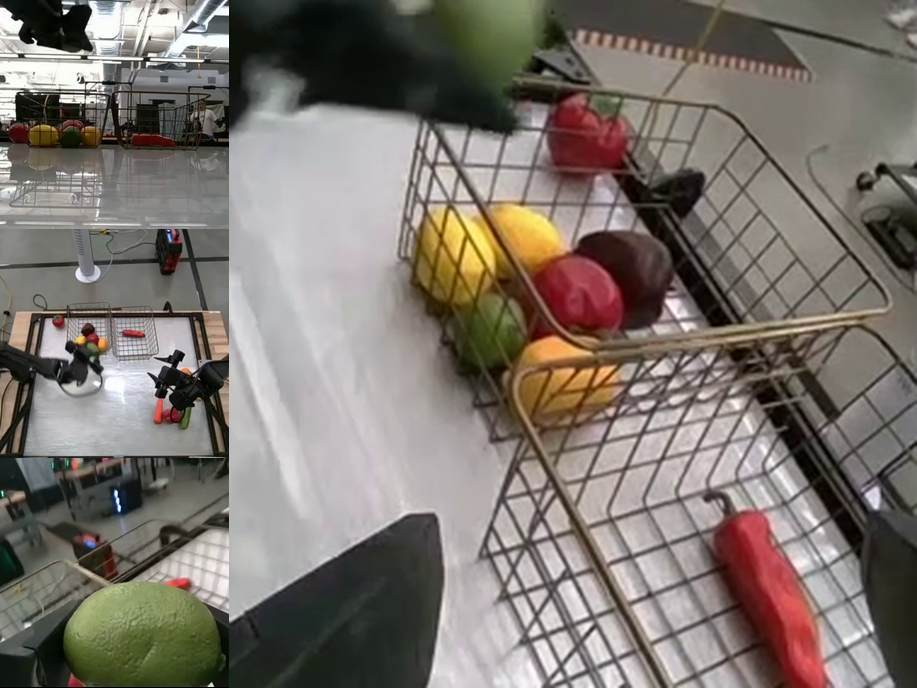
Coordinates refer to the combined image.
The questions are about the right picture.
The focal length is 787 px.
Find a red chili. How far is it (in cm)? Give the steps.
Pixel: (770, 604)
Edge pixels: (742, 613), (801, 584)
Span in the image = √((801 − 742)² + (613 − 584)²) = 66 px
Physical span ≈ 3.9 cm
Distance = focal length × physical span ÷ span in the image = 787 × 3.9 ÷ 66 = 46.5 cm
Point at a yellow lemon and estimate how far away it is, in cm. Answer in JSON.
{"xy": [450, 250], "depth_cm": 50.5}
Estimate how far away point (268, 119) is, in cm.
58.3
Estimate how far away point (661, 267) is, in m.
0.55
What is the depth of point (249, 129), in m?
0.57
